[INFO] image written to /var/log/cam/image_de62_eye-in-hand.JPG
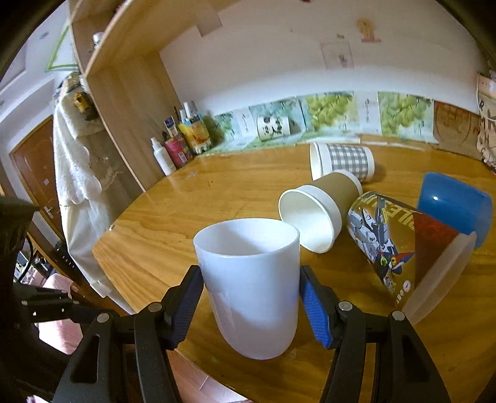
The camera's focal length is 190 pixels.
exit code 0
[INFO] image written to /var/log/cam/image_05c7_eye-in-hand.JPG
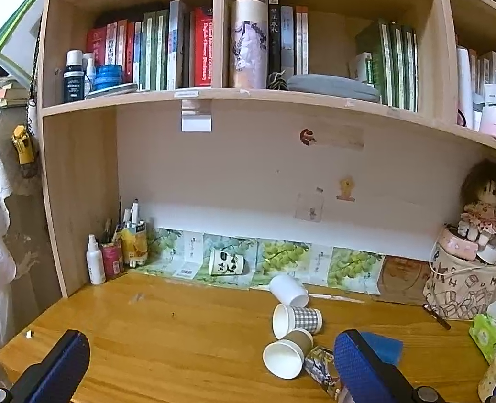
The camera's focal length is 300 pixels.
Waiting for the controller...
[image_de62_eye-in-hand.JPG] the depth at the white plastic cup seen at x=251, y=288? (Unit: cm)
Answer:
8.2 cm
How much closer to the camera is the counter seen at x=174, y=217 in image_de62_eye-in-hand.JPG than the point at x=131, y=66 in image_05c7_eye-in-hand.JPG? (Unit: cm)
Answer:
23.4 cm
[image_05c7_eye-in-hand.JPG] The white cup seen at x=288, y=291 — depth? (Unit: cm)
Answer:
64.0 cm
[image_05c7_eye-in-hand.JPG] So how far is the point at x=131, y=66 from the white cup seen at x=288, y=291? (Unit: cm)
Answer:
62.1 cm
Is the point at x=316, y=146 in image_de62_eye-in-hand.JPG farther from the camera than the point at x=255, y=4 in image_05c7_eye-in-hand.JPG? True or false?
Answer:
False
